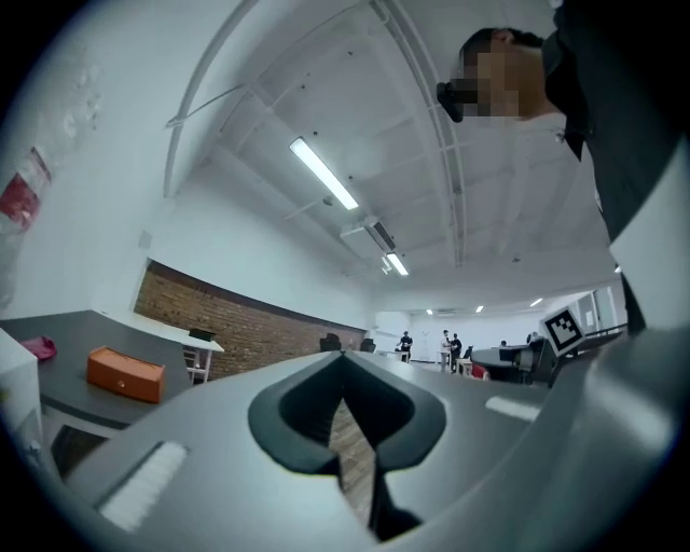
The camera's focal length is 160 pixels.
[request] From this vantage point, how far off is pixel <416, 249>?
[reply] 345.1cm, roughly.
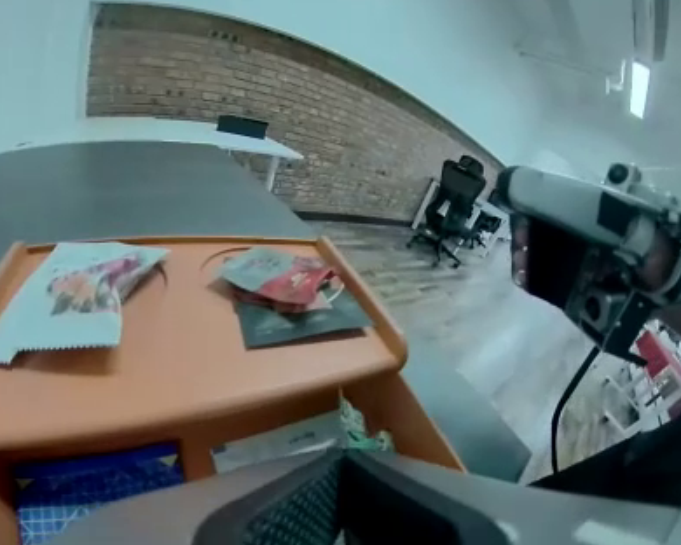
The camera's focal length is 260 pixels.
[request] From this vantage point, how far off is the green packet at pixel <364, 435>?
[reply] 15.4cm, roughly.
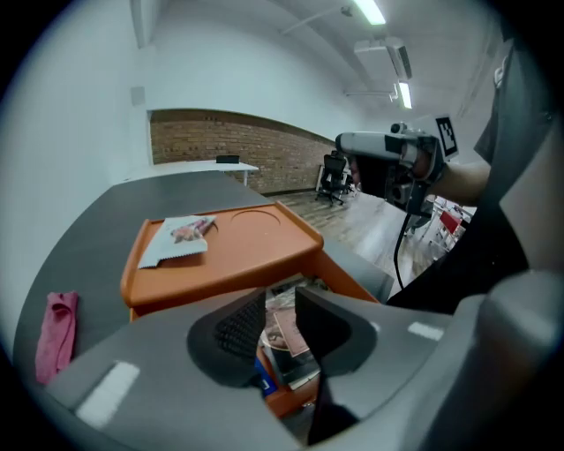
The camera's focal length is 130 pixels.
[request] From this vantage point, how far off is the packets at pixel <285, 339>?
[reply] 11.4cm, roughly.
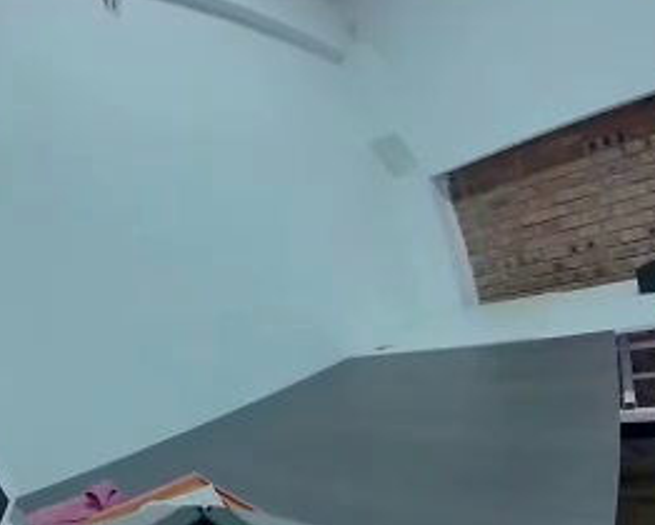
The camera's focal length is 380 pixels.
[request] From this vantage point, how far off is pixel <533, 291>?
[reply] 165.1cm, roughly.
